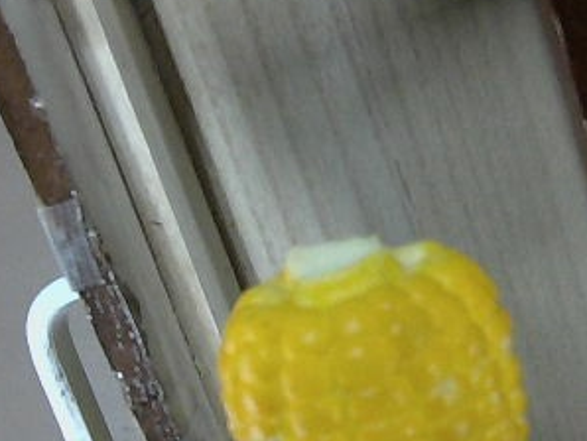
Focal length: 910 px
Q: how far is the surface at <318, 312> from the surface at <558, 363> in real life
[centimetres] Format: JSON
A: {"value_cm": 17.0}
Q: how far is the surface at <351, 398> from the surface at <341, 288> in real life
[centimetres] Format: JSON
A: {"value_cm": 1.6}
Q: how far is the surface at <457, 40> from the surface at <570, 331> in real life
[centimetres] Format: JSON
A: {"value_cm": 9.4}
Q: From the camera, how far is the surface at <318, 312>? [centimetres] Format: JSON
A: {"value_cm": 13.0}
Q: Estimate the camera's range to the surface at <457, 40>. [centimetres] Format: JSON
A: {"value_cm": 26.3}
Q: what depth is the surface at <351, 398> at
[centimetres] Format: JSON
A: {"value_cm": 12.6}
